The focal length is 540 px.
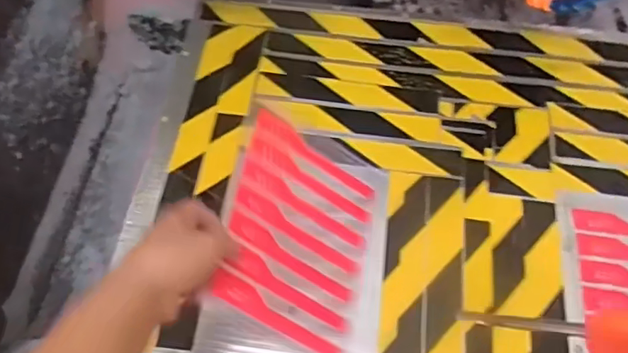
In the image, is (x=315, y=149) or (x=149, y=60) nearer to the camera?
(x=315, y=149)

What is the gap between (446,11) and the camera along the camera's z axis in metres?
0.917

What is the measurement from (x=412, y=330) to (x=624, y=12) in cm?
68.9

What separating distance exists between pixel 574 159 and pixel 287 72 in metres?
0.380

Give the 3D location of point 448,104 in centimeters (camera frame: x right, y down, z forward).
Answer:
(17.3, -9.0, 72.7)

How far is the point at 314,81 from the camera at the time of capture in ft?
2.435

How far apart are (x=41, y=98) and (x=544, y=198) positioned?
69.8 centimetres

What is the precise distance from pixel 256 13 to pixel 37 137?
0.364 m

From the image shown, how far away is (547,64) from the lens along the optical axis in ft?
2.551

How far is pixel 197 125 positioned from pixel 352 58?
9.20 inches

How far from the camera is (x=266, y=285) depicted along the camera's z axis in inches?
19.57

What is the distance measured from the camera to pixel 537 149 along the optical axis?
69.2 cm

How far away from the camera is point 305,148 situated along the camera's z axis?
0.605 m

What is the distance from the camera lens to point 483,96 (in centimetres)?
73.3

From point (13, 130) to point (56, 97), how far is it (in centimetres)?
13.4

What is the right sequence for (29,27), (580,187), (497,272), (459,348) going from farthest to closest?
(29,27), (580,187), (497,272), (459,348)

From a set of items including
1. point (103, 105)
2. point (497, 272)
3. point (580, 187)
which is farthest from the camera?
point (103, 105)

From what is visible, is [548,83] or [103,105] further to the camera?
[103,105]

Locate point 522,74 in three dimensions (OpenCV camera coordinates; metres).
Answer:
(0.287, -0.138, 0.784)

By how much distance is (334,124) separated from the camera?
69.4cm

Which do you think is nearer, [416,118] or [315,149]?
[315,149]

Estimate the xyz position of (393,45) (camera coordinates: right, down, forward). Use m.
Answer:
(0.108, -0.179, 0.783)

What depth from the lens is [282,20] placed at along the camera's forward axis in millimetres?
801
